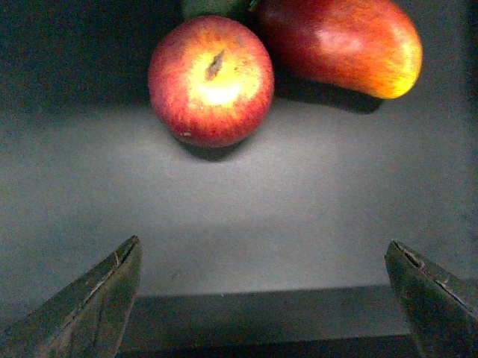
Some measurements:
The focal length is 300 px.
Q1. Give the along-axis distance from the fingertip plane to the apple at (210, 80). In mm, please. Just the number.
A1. 87

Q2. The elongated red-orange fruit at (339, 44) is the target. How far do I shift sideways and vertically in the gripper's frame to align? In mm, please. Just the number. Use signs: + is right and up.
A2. 53, 52

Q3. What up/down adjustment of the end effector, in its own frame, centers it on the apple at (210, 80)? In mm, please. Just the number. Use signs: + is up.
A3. 38

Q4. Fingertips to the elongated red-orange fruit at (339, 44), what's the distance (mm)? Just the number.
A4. 146

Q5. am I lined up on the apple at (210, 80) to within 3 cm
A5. No

